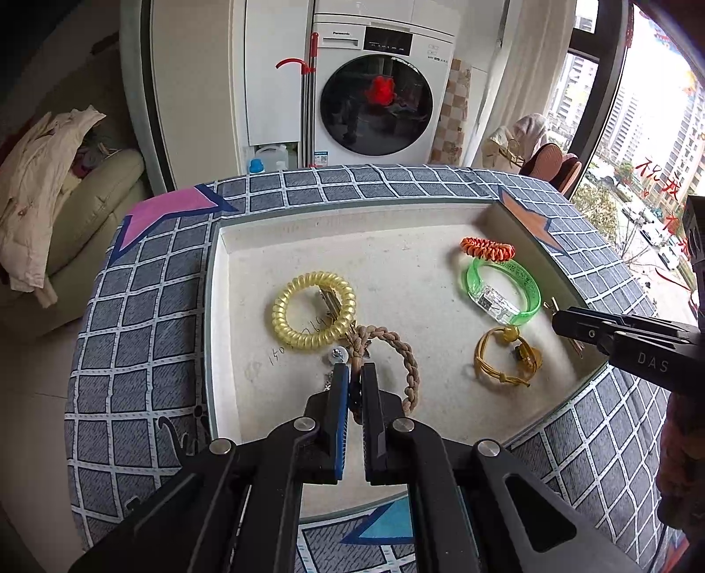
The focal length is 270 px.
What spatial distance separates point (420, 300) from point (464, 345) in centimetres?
4.9

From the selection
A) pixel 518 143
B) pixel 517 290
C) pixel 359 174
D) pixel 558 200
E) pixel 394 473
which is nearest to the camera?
pixel 394 473

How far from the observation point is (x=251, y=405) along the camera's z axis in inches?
5.79

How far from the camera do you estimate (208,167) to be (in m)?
0.757

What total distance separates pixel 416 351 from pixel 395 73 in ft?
3.828

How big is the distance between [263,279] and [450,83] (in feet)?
4.381

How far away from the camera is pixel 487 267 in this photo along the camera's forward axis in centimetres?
24.0

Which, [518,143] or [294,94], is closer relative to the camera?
[518,143]

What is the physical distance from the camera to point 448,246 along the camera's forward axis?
251mm

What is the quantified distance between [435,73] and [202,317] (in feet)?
4.224

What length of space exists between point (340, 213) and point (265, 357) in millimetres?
136

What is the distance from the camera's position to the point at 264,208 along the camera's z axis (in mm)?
273

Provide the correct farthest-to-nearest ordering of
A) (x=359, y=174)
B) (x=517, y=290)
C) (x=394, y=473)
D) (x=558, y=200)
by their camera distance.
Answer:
1. (x=558, y=200)
2. (x=359, y=174)
3. (x=517, y=290)
4. (x=394, y=473)

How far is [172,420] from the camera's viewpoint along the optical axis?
134 mm

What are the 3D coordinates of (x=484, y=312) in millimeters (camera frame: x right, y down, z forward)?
(105, 9, 204)

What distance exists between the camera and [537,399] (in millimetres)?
161

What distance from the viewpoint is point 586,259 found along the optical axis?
0.936 feet

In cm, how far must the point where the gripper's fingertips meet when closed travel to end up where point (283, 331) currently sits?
6.3

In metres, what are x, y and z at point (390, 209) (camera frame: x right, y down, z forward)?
(0.032, -0.085, 0.241)

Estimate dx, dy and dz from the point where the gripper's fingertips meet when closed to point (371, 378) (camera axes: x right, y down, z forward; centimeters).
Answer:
(0.6, -0.5, -2.7)

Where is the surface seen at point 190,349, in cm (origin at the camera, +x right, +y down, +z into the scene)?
(-11.7, 3.4, 16.5)

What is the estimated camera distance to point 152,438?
0.405 feet

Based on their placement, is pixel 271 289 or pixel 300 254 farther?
pixel 300 254

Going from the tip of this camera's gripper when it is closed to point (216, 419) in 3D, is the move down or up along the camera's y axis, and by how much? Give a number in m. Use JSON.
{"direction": "down", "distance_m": 0.024}

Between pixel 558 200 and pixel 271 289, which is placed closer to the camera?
pixel 271 289

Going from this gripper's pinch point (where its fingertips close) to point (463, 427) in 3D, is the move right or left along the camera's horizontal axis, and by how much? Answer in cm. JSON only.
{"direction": "right", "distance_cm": 6.8}
